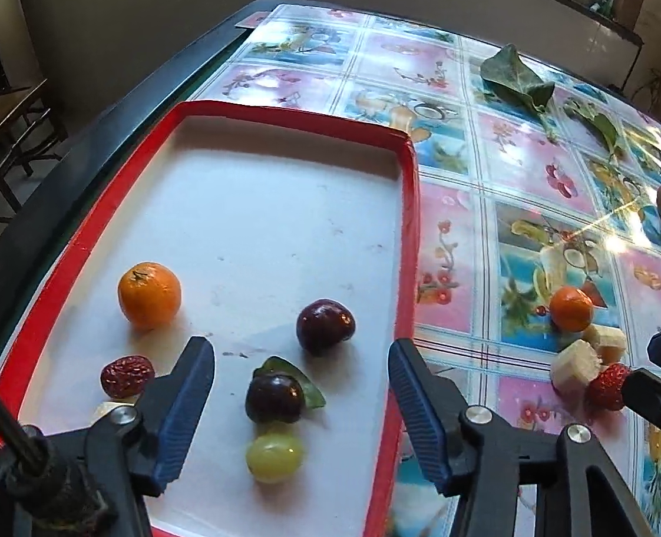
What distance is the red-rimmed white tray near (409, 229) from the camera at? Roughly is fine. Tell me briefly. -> The camera is 224 mm from the red-rimmed white tray near (409, 229).
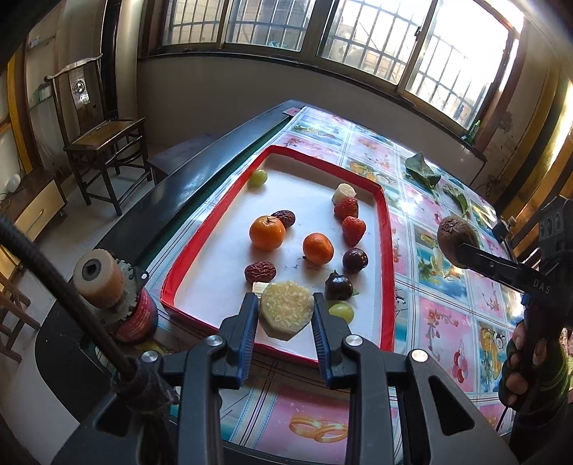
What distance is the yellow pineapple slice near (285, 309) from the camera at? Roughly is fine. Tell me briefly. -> The camera is 110 mm from the yellow pineapple slice near (285, 309).
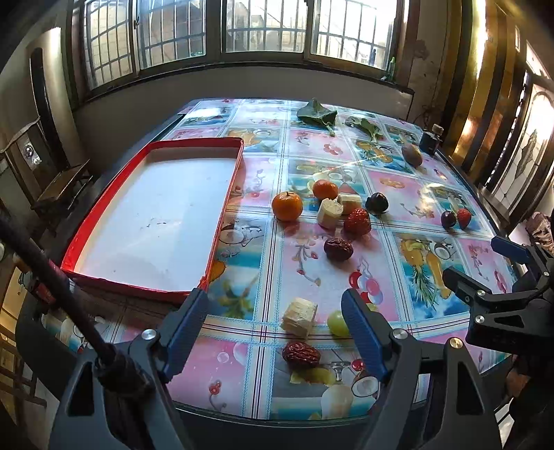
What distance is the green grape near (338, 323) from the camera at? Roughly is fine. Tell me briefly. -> The camera is 157 mm from the green grape near (338, 323).
